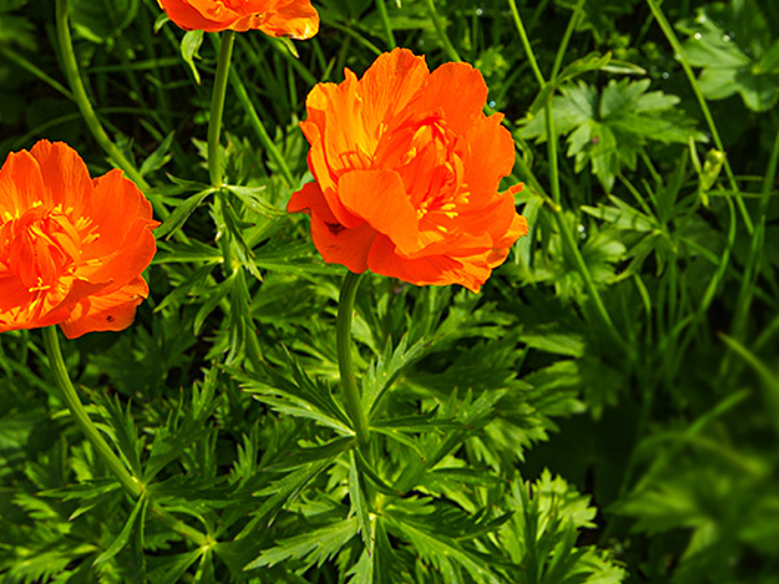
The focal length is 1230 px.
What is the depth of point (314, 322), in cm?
35.0
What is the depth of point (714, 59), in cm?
38.6
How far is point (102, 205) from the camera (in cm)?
27.9
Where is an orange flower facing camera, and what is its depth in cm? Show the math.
Position in the image: (410, 174)
Opposite edges: (348, 71), (475, 289)
Span in pixels = √((475 − 348)² + (289 − 71)²) = 252 px
Physical span ≈ 5.1 cm
Depth = focal length × physical span ÷ span in pixels = 1230 × 5.1 ÷ 252 = 24.9 cm
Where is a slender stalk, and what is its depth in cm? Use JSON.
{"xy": [83, 95], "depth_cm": 30.4}
